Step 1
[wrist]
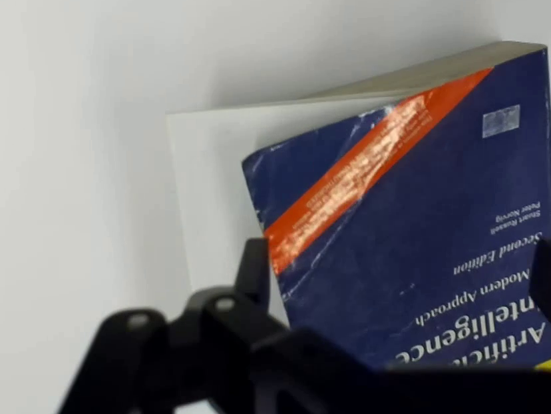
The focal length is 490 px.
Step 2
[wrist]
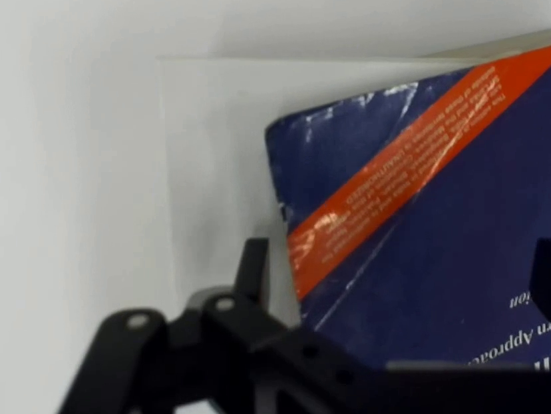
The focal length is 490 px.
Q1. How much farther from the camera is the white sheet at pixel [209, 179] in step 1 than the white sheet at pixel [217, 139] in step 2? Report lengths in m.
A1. 0.075

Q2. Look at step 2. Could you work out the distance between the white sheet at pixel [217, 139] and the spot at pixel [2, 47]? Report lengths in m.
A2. 0.093

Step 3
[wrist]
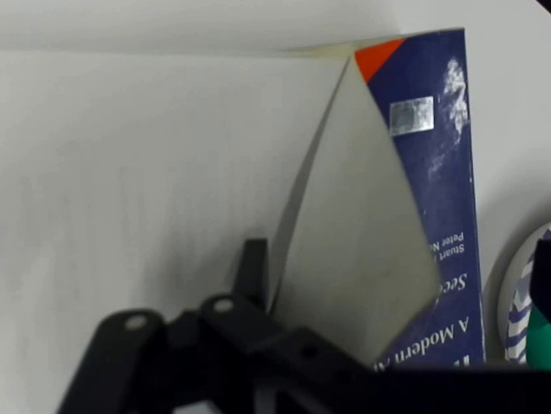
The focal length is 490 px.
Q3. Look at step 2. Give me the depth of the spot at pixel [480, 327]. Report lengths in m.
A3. 0.222

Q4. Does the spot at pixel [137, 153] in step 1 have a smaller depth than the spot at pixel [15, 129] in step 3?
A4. No.

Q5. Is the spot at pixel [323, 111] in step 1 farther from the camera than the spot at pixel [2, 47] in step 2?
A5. Yes.

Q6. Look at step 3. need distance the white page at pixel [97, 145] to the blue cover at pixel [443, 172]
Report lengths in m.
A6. 0.141

